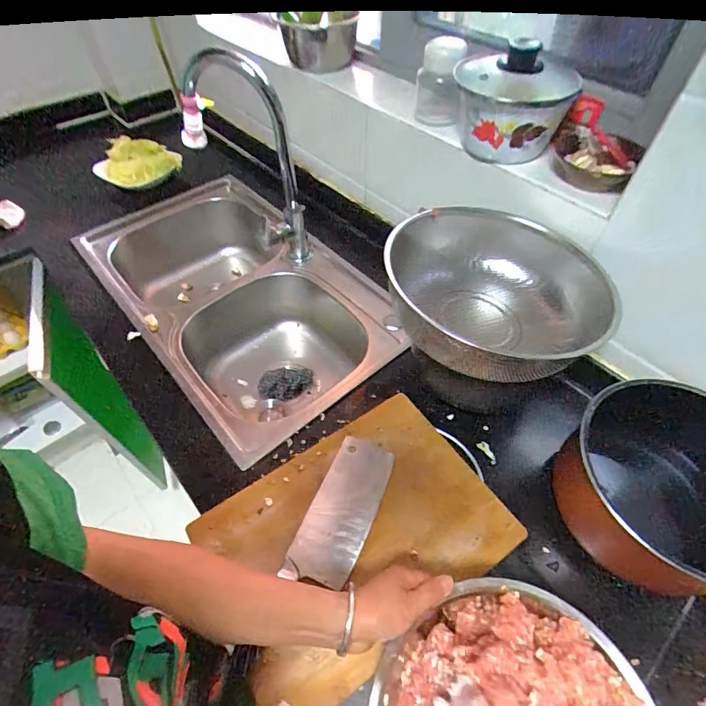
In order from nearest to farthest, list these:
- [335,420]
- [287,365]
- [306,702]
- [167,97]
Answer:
[306,702] → [335,420] → [287,365] → [167,97]

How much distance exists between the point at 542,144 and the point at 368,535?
60.6cm

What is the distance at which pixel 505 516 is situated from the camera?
528mm

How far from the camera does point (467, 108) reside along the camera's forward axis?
23.10 inches

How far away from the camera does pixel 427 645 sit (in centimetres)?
41.9

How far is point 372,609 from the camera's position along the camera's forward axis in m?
0.383

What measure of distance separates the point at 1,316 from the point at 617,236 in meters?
1.435

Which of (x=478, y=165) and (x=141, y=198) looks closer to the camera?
(x=478, y=165)

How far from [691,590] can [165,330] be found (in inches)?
33.11

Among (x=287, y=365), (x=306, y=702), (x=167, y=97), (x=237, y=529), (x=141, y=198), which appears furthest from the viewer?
(x=167, y=97)

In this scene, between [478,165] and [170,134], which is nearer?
[478,165]

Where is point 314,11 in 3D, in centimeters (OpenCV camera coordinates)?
(-7.4, -65.1, 78.3)

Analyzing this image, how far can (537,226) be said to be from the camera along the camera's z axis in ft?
1.927

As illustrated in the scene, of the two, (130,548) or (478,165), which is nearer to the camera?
(130,548)

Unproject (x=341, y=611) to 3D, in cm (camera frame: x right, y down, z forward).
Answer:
(-1.1, 23.4, 37.1)

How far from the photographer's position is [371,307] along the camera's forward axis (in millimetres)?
803

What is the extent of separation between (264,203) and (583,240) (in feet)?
2.307

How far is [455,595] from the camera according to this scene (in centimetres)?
41.4

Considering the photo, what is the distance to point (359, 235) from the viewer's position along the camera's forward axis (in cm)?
86.2

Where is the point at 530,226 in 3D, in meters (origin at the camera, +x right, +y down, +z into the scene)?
(0.259, -0.184, 0.598)

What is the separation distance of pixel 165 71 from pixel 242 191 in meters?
0.421

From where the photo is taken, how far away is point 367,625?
372mm

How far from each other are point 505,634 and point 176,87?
1365 millimetres
